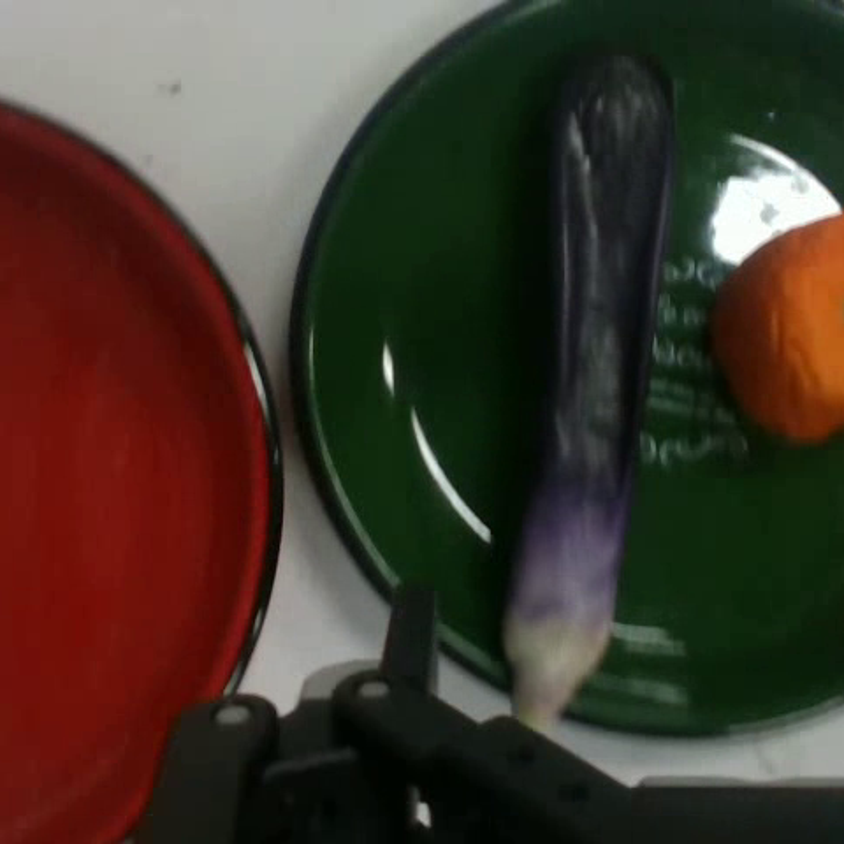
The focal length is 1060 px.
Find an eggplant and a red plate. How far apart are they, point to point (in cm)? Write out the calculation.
Eggplant: at (614, 141), depth ≈ 30.1 cm
Red plate: at (106, 482), depth ≈ 31.8 cm
Difference in the image plane ≈ 17.8 cm
Depth difference = 31.8 − 30.1 = 1.7 cm
Distance = √(difference in the image plane² + depth difference²) = √(17.8² + 1.7²) = 17.9 cm
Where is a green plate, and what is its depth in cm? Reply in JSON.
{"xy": [781, 567], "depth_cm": 31.5}
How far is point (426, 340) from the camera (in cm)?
32.0
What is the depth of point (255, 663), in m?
0.314
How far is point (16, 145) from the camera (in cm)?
31.0
